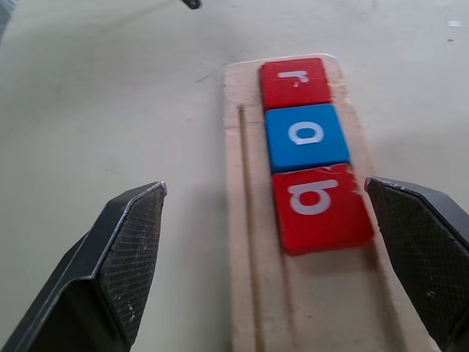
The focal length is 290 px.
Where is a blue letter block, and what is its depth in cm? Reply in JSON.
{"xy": [305, 136], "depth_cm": 12.3}
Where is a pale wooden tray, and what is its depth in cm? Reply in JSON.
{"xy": [339, 300], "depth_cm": 9.8}
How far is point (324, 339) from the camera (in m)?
0.09
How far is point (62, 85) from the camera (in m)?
0.18
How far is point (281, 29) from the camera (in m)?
0.18
